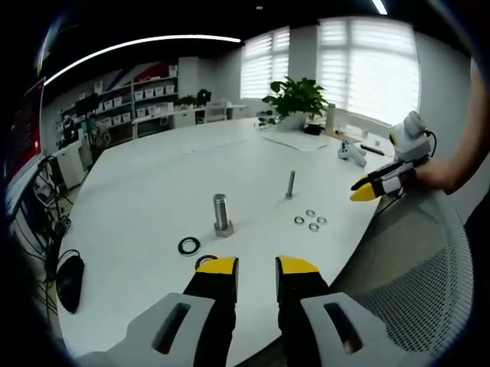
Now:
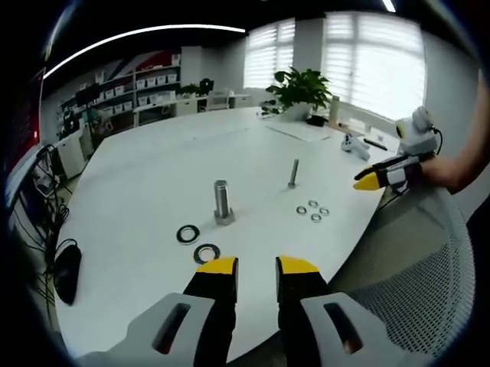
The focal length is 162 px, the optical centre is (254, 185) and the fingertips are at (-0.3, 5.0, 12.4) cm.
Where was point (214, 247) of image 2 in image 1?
[215, 258]
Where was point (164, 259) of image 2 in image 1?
[166, 270]
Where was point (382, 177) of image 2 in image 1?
[377, 187]
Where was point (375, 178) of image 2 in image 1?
[371, 188]
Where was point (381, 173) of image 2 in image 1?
[376, 183]
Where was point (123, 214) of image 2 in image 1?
[124, 226]
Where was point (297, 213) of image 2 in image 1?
[295, 223]
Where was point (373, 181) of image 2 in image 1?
[368, 191]
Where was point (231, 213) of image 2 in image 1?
[230, 225]
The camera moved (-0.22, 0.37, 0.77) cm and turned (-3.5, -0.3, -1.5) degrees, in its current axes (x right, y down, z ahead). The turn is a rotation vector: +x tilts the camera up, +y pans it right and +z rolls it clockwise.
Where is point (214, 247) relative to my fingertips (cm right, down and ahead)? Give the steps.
Match in image 1: (215, 258)
Lens distortion: small
Corrected for the turn = (215, 258) rotated by (3.5, 0.3, 1.5) degrees = (215, 245)
Shift in y = 245 - 247 = -2 px, too small to triangulate
Depth by eye ≈ 20.7 cm
Right of the camera ≈ -5.4 cm
Down from the camera ≈ 8.4 cm
From the fingertips = (right, down, depth) - fingertips = (-5.4, 8.4, 20.7) - (-0.3, 5.0, 12.4) = (-5.1, 3.4, 8.3) cm
Is that point where the fingertips would close? no
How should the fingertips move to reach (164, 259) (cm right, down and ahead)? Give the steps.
Match in image 1: (166, 270)
Lens distortion: too large to triangulate
Depth by eye ≈ 17.9 cm
Right of the camera ≈ -12.1 cm
Down from the camera ≈ 10.0 cm
From the fingertips = (right, down, depth) - fingertips = (-12.1, 10.0, 17.9) - (-0.3, 5.0, 12.4) = (-11.8, 5.0, 5.5) cm
Is that point where the fingertips would close? no
